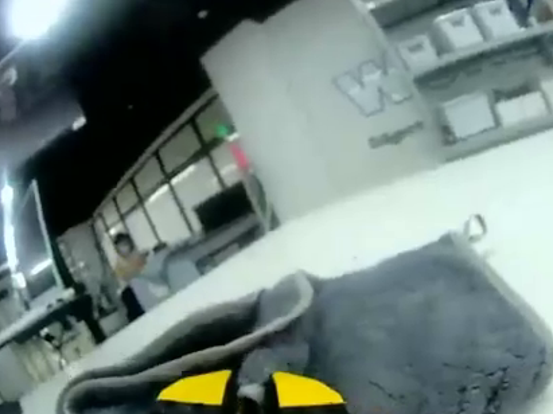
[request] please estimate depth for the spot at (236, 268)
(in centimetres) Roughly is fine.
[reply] Approx. 66 centimetres.
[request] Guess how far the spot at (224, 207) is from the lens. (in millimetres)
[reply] Approx. 3736 millimetres.
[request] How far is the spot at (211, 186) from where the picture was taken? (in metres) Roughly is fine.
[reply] Approx. 4.13 metres.
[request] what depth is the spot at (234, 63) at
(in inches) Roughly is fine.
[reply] Approx. 110 inches.
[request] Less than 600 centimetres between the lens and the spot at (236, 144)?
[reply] Yes.
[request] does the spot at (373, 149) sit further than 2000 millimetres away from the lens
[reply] Yes.
